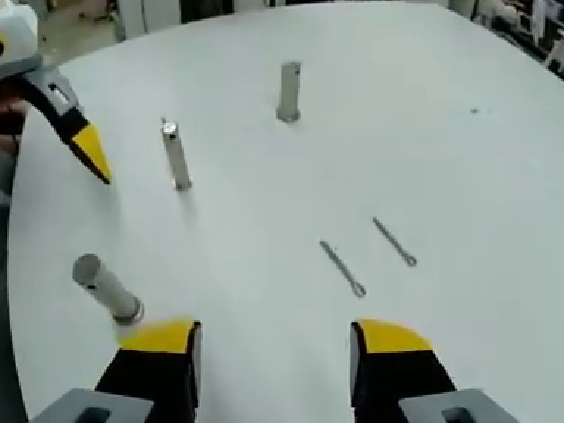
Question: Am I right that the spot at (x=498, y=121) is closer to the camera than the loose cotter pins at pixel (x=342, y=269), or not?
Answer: No

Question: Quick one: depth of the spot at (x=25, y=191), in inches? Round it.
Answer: 10 in

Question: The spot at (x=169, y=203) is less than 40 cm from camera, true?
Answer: Yes

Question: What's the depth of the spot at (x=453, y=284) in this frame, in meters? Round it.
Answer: 0.22 m

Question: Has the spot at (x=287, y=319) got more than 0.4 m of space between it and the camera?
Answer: No

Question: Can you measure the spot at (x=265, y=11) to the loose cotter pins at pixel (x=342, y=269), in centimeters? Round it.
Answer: 60 cm

